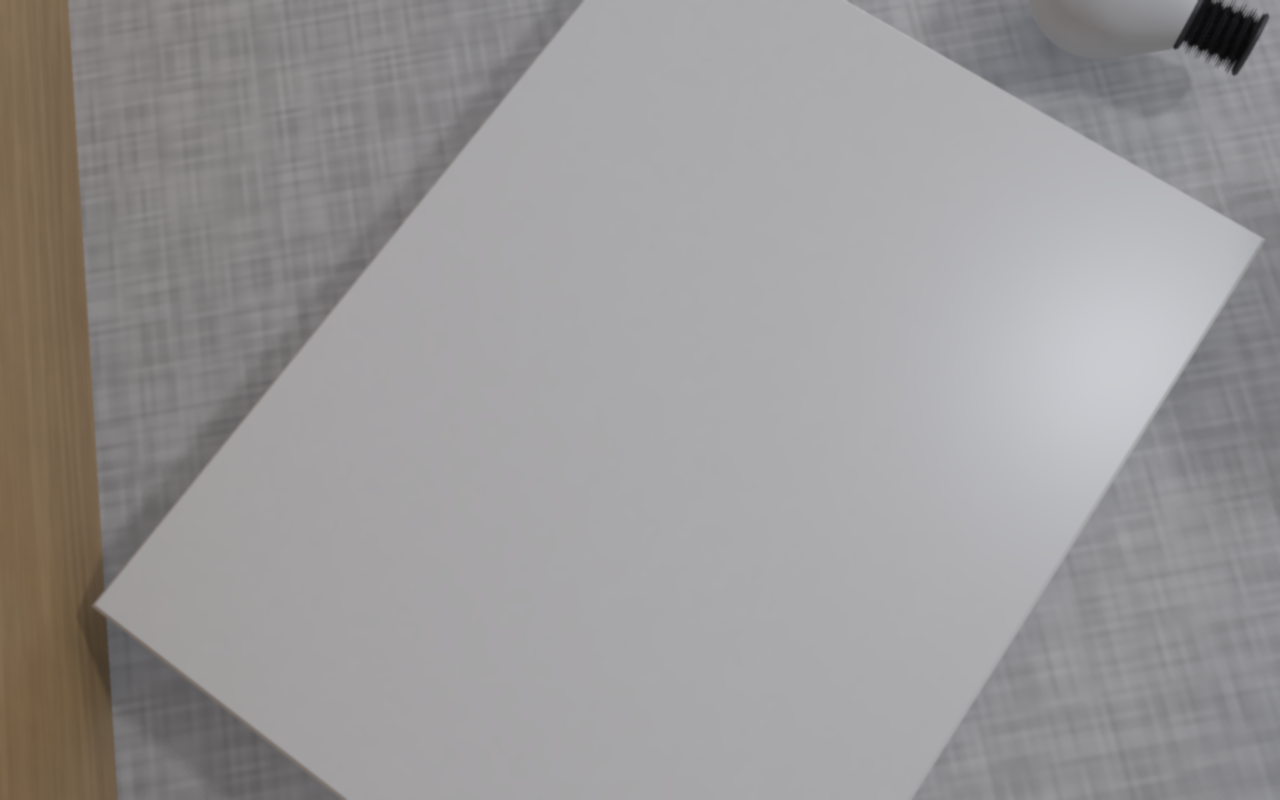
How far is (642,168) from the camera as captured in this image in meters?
0.353

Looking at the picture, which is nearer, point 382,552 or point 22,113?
point 382,552

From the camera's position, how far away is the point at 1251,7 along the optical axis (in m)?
0.387

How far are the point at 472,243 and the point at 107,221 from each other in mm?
105

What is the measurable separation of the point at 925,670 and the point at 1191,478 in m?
0.088

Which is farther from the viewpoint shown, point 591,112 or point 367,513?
point 591,112

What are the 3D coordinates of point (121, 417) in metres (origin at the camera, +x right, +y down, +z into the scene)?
(-0.129, 0.004, 0.366)

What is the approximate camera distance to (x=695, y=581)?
0.322 m

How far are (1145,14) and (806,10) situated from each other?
0.082 m

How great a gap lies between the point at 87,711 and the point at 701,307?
0.546ft

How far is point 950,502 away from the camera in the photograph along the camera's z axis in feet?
1.065

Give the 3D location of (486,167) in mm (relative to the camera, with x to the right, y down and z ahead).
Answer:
(-37, -56, 355)

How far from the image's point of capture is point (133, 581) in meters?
0.327

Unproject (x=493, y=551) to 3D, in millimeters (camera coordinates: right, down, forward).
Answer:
(-33, 34, 326)

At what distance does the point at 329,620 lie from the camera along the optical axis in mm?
323

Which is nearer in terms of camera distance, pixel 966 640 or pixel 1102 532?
pixel 966 640

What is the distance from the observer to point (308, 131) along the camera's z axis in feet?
1.273

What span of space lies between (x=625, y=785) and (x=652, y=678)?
2.3 centimetres

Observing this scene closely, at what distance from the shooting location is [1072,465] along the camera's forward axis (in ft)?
1.069

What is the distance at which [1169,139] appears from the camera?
376 millimetres

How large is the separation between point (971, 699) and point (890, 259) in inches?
4.03
